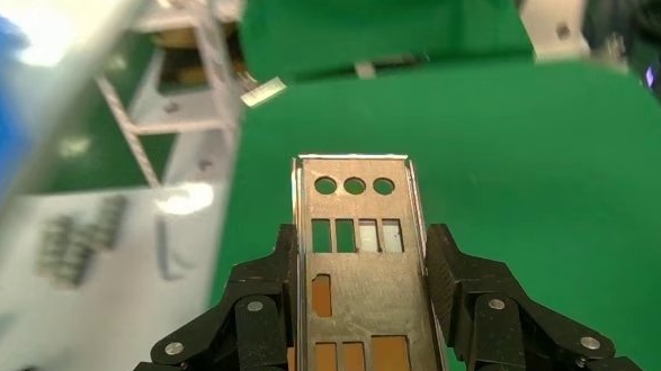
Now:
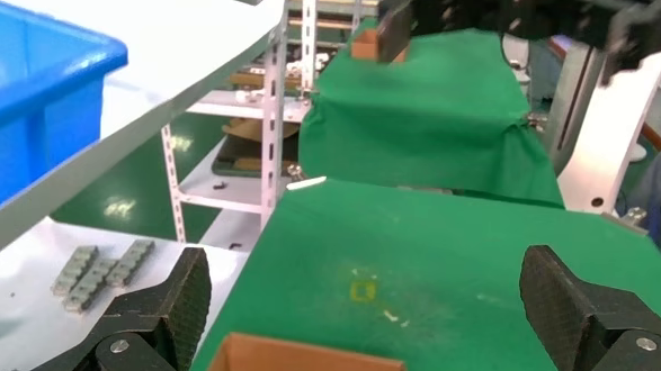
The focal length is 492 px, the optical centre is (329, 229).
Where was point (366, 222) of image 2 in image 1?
[344, 118]
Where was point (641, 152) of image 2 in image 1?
out of view
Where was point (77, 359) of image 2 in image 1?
on the gripper
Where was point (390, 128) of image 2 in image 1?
[337, 2]
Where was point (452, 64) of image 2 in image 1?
out of view
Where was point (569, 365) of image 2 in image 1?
on the gripper
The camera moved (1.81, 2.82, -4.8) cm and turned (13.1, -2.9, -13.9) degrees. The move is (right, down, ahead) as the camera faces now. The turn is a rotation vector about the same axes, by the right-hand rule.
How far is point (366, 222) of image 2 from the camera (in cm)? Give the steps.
Same point in image 1: (344, 118)
Lens distortion: small
With the camera's turn undone = (344, 118) rotated by (-13.1, 2.9, 13.9) degrees = (381, 241)
Disparity in y = 241 - 222 = 19 px
Pixels from centre = 241 - 229 = 12 px
Depth = (focal length * move down - pixels from centre * move ahead) / disparity = (492 * 2.82 - 12 * (-4.8)) / 19 = (1387.44 - (-57.6)) / 19 = 1445.04 / 19 = 76.1 cm
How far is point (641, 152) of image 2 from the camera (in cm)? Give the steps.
Same point in image 1: out of view, so can't triangulate
Depth by eye: about 294.3 cm
